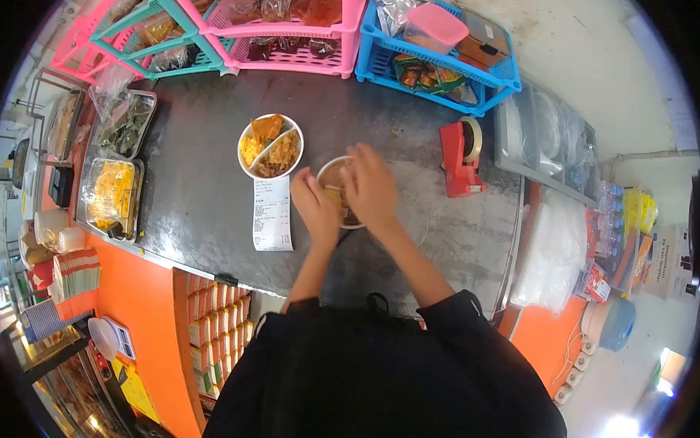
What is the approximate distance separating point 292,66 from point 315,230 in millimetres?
393

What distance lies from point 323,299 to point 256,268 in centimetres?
16.1

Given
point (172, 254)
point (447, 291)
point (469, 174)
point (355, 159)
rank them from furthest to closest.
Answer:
point (172, 254), point (469, 174), point (355, 159), point (447, 291)

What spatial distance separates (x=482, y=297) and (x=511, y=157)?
0.361 metres

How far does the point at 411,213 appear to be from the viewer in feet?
1.618

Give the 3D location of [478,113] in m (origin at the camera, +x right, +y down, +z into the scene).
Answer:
(0.291, -0.242, 0.439)

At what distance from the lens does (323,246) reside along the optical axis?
0.366 m

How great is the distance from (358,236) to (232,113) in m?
0.417

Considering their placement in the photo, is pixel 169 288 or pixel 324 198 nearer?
pixel 324 198

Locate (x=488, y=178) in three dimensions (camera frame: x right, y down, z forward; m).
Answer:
(0.339, -0.102, 0.504)

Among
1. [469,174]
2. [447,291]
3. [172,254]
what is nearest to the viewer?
[447,291]

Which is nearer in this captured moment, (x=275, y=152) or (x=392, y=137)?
(x=275, y=152)

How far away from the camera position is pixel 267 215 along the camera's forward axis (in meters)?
0.462

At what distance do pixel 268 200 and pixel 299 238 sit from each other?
0.341 ft

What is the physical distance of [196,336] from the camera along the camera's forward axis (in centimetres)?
66.7

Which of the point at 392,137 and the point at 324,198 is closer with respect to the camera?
the point at 324,198

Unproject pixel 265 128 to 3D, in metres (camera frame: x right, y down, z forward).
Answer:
(-0.156, -0.170, 0.398)

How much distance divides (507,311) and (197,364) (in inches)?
44.11

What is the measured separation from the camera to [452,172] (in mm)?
465

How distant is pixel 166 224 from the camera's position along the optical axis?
1.545 feet

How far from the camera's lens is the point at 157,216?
46.6cm

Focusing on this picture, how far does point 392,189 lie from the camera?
0.373 m

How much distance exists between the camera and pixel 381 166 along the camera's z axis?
0.377 metres
